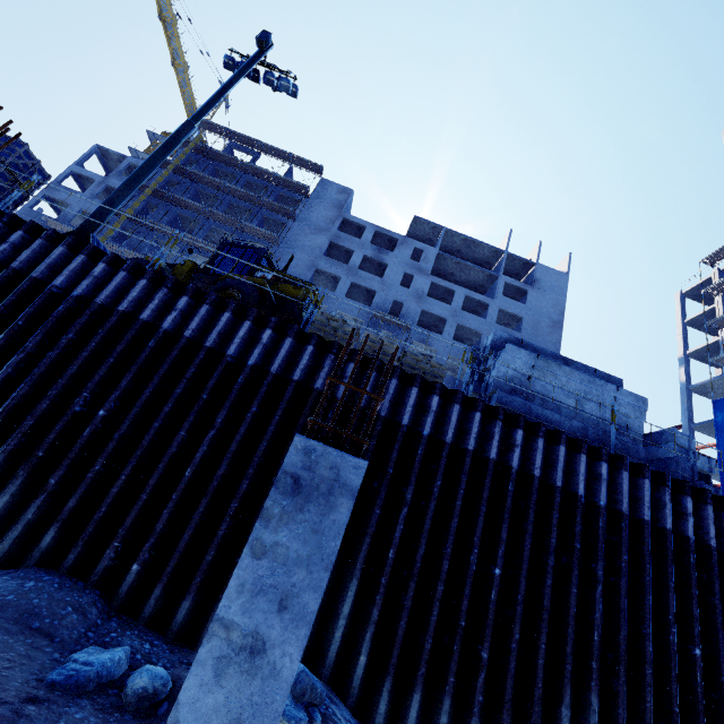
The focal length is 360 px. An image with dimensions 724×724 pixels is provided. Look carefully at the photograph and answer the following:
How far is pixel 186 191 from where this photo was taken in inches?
1564

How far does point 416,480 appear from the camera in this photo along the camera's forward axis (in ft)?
23.8

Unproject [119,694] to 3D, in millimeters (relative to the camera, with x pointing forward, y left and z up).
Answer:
(4133, 2770, -3791)

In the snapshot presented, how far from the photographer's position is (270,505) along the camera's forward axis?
8.50 ft

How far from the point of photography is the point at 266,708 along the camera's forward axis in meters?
2.14

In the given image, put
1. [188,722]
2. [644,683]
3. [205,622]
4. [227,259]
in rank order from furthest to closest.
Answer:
1. [227,259]
2. [644,683]
3. [205,622]
4. [188,722]

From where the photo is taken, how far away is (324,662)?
230 inches

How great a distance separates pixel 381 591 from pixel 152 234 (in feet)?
134

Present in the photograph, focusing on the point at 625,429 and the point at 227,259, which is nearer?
the point at 625,429

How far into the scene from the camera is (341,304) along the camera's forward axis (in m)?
36.9

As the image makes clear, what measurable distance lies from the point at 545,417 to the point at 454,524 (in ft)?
12.6

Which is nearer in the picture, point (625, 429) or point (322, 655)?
point (322, 655)

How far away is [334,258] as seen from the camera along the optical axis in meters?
43.1

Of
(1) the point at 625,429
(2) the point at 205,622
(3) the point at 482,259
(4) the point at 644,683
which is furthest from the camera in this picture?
(3) the point at 482,259

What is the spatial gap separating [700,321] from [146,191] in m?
57.5

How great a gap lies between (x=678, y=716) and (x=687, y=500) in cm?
390

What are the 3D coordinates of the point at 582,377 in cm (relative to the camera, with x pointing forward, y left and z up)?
(974, -592, -41)

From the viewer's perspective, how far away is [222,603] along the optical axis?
2314 mm

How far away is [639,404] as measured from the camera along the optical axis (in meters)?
9.67

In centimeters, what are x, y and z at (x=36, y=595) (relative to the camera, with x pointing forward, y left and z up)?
(507, 455, -327)

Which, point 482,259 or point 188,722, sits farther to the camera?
point 482,259

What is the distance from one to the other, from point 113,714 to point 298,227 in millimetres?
41025

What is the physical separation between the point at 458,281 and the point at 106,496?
4372cm
